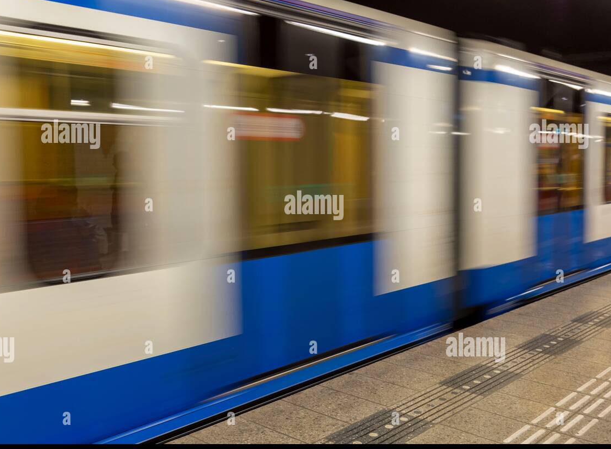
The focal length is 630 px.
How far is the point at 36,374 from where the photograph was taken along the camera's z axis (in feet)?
8.63

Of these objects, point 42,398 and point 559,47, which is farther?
point 559,47

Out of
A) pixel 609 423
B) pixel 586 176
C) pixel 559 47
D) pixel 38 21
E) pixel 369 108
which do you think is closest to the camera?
pixel 38 21

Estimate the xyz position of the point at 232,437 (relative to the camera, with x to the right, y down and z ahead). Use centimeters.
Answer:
(-39, 114, 335)

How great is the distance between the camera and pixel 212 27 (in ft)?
10.8

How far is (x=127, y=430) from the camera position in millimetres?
2986

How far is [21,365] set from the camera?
258 centimetres

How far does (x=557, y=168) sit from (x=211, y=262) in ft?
15.5

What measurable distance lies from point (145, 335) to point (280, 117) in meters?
1.45

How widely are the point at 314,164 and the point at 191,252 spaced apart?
1.03 metres

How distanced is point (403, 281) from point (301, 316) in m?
1.09

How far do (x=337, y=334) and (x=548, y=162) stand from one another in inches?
141

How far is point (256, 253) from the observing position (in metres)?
3.52

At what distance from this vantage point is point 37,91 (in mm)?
2615

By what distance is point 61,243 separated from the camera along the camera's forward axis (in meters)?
2.72

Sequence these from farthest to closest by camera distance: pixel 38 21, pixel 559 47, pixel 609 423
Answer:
1. pixel 559 47
2. pixel 609 423
3. pixel 38 21

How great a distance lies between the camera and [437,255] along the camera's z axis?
498cm

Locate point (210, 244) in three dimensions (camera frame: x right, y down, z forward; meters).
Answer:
(-0.50, 0.10, 3.29)

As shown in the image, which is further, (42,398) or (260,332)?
(260,332)

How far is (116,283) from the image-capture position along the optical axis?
290 centimetres

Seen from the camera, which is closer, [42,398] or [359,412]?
[42,398]

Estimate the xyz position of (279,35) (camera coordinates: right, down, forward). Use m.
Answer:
(-0.15, -1.10, 3.66)

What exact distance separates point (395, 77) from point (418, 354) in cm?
208
